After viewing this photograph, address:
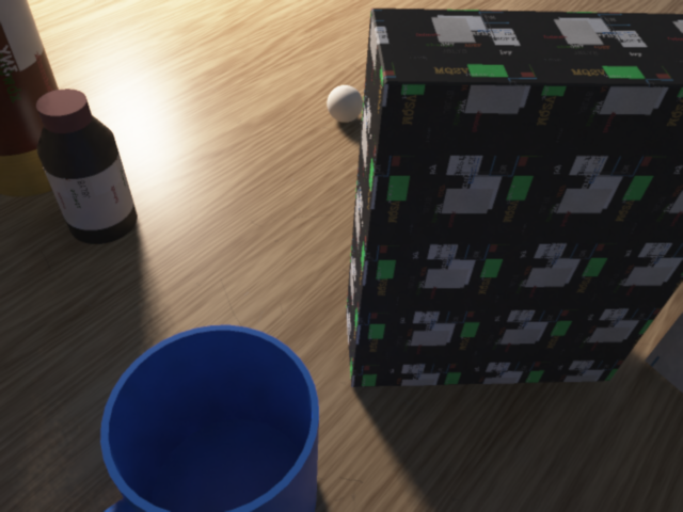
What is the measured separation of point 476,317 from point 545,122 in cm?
12.4

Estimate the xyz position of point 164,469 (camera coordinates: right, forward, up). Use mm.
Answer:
(-95, 321, -116)

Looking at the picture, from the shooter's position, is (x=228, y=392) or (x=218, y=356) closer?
(x=218, y=356)

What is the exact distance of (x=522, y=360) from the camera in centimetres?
35.0

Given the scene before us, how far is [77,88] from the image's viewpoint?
567mm

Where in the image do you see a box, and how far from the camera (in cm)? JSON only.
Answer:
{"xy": [513, 194], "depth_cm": 25.1}

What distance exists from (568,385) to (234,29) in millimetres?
510

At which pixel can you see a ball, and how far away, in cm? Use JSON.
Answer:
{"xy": [345, 104], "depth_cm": 52.4}

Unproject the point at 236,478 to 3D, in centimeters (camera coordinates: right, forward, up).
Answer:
(-5.7, 31.9, -12.0)

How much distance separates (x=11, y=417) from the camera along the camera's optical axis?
0.341 m

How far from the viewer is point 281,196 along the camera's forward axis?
477mm

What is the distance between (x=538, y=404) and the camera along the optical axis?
36.2 centimetres

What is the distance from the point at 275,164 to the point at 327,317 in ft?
0.540

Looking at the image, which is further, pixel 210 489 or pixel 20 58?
pixel 20 58

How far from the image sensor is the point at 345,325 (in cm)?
39.5

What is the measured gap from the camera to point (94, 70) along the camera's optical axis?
0.589 m

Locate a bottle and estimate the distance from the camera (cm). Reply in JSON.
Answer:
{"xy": [84, 169], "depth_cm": 38.5}

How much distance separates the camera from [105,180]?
40.0cm

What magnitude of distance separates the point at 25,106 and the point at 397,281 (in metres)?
0.303

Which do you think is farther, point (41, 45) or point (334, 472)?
point (41, 45)
